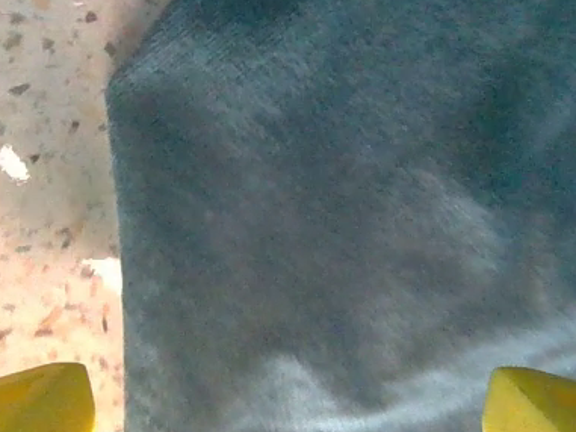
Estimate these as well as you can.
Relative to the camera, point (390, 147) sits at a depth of 10.8 cm.
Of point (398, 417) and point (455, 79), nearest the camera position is point (455, 79).
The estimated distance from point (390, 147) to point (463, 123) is 1.4 cm.
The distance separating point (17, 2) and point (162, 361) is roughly 7.5 cm.
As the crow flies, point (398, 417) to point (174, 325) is 5.8 cm.
